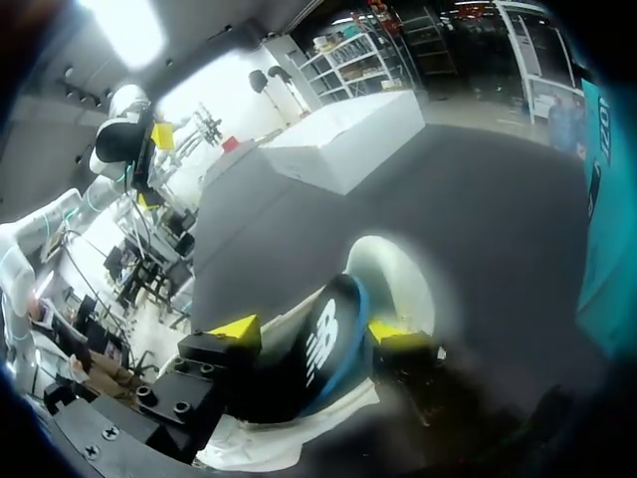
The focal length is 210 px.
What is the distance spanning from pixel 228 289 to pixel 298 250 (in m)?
0.157

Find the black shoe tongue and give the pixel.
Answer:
(318,349)

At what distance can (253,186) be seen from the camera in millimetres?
712

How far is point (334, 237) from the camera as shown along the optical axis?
30.5 cm

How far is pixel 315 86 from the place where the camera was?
3945mm

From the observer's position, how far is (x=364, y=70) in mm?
2595

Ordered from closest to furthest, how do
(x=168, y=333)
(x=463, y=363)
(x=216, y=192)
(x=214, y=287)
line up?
(x=463, y=363) < (x=214, y=287) < (x=216, y=192) < (x=168, y=333)

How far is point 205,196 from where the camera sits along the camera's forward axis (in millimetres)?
1201

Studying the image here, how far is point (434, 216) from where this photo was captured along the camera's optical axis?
23.1cm

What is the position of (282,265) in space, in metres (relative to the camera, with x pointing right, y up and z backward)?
(-0.047, -0.038, -0.327)

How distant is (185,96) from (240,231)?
14.743 ft

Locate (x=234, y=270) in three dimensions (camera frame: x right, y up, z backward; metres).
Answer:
(-0.154, -0.057, -0.396)

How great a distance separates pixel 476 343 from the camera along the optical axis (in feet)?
0.395

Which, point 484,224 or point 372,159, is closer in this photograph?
point 484,224

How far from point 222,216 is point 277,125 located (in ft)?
14.025

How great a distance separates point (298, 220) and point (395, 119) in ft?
0.932

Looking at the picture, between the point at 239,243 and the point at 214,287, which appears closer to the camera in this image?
the point at 214,287

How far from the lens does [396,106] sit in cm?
33.6
